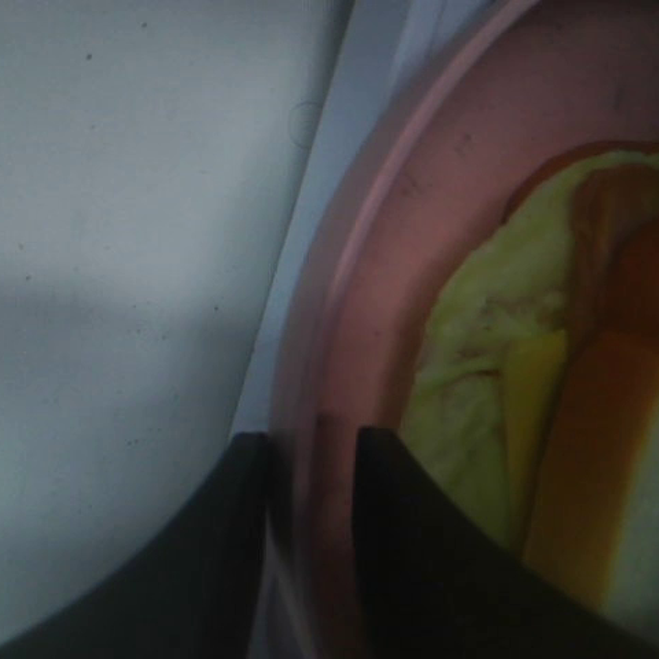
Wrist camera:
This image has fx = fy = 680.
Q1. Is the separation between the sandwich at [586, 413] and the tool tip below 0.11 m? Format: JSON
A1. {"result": true}

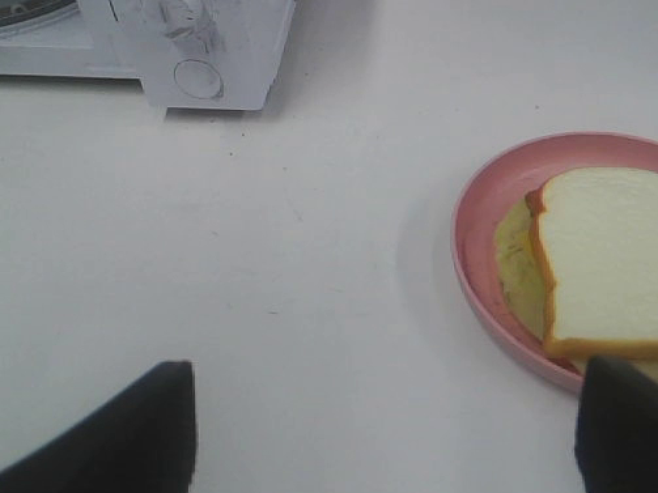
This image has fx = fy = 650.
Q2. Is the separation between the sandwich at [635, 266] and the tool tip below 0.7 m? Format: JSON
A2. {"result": true}

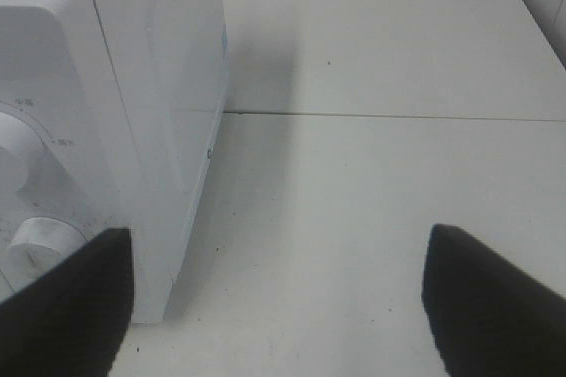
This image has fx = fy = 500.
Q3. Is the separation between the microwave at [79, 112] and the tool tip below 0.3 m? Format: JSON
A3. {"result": true}

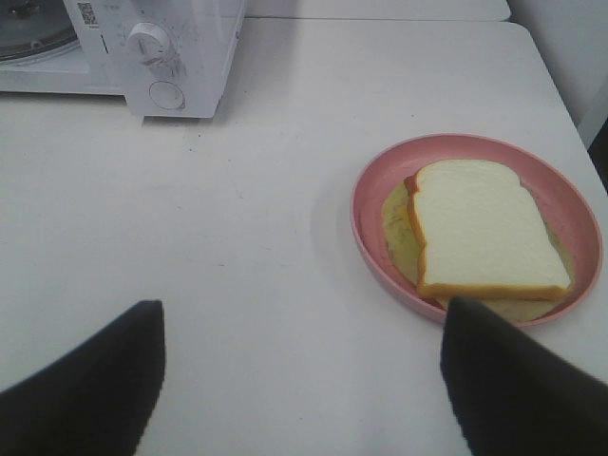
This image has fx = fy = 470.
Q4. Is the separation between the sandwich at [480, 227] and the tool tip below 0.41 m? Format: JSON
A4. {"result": true}

